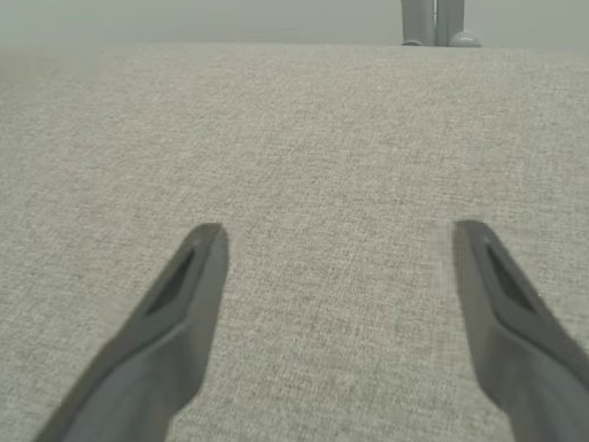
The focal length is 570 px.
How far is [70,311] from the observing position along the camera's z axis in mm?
204

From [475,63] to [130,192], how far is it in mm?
193

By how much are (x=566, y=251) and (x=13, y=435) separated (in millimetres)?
183

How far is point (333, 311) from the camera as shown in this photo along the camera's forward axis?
18.5cm

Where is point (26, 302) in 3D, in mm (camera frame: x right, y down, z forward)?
(-97, 29, 210)

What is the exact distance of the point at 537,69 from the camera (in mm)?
289

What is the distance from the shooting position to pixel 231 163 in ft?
0.840

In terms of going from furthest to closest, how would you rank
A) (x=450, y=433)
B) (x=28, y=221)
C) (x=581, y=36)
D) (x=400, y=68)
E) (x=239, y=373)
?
(x=581, y=36) > (x=400, y=68) > (x=28, y=221) > (x=239, y=373) > (x=450, y=433)

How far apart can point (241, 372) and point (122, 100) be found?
0.208 metres

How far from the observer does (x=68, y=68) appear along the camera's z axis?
1.267ft

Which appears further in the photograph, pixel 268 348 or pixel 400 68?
pixel 400 68

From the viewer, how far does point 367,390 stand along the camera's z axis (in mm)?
164

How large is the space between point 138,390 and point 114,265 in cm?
14.8

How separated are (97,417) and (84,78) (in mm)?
332

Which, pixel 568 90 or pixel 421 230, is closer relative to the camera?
pixel 421 230

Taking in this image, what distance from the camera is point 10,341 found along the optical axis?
0.198 meters

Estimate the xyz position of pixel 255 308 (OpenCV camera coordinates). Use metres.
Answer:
(-0.013, 0.029, 0.191)

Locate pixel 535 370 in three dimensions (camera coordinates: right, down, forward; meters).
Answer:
(0.033, 0.020, 0.077)

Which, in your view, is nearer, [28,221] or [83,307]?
[83,307]

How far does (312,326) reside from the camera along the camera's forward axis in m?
0.182

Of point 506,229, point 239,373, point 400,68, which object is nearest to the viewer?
point 239,373

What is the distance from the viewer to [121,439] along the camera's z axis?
0.071 m

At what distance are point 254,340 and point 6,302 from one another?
0.319 feet
